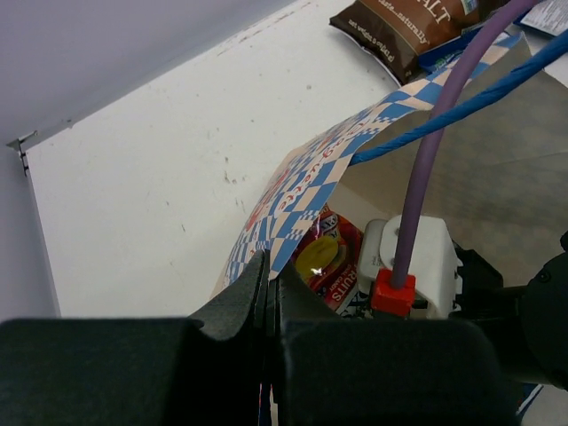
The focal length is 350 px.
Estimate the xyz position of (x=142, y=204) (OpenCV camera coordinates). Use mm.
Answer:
(-219, -17, 514)

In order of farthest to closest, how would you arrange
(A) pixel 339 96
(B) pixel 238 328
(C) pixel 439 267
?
(A) pixel 339 96
(C) pixel 439 267
(B) pixel 238 328

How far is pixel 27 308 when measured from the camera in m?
0.487

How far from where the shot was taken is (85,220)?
0.525m

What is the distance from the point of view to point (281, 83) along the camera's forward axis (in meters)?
0.526

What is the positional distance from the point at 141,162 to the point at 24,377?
1.819 feet

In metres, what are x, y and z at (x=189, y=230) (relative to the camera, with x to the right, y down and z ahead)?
(-0.141, 0.020, 0.487)

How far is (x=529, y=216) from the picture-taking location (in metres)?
0.287

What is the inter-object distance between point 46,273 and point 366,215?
486 millimetres

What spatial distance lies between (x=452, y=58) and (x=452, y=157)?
0.774 ft

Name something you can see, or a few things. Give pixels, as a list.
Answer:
- blue cord handle [462, 106]
- purple cable [435, 142]

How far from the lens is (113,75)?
582 millimetres

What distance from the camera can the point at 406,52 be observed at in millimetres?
443

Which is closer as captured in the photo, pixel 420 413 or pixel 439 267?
pixel 420 413

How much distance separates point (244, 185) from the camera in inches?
19.30

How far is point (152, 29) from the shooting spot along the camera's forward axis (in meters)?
0.543

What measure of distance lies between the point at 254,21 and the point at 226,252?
390 mm

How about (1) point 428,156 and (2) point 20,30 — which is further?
(2) point 20,30
